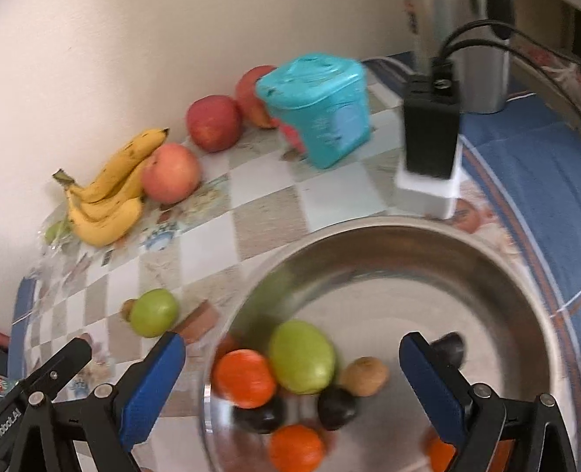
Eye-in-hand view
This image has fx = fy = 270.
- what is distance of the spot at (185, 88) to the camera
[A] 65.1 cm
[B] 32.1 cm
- B
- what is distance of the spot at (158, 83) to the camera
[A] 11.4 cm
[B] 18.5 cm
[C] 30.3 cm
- C
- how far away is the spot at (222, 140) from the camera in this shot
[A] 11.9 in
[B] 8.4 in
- A
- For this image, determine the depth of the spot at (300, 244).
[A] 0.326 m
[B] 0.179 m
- B
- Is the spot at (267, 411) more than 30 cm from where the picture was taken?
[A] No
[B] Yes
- A
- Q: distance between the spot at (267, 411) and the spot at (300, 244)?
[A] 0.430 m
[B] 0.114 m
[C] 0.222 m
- B
